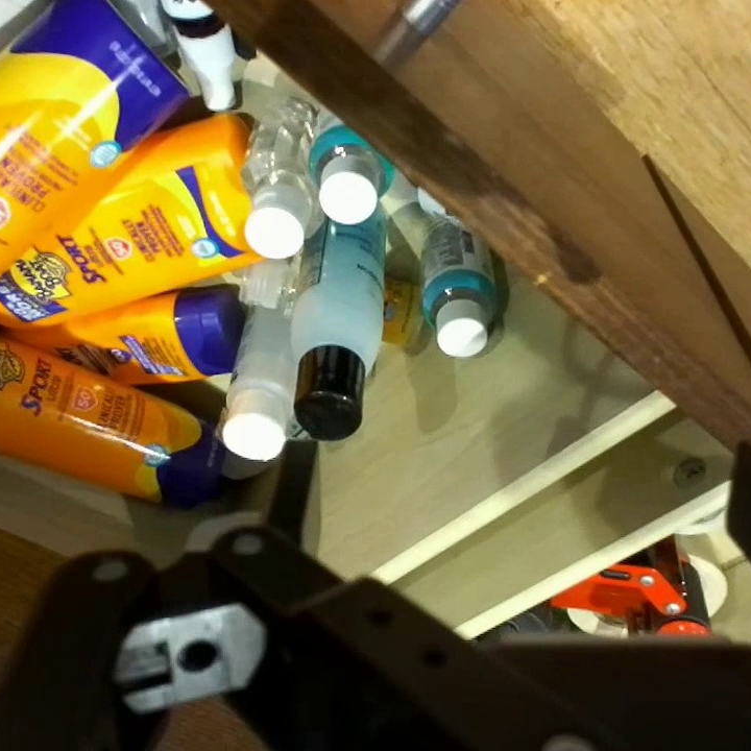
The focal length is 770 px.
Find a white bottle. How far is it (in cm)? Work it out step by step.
Position in the image: (339, 298)
Edges: (292, 323), (382, 327)
Size in the image = √((382 − 292)² + (327 − 323)²) = 90 px
Real size ≈ 3.7 cm
Distance from the camera = focal length × real size ÷ size in the image = 770 × 3.7 ÷ 90 = 31.7 cm
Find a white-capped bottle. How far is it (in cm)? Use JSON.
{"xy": [348, 168], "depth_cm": 29.1}
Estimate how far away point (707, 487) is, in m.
0.31
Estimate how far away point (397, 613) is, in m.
0.09
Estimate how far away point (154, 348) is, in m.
0.41
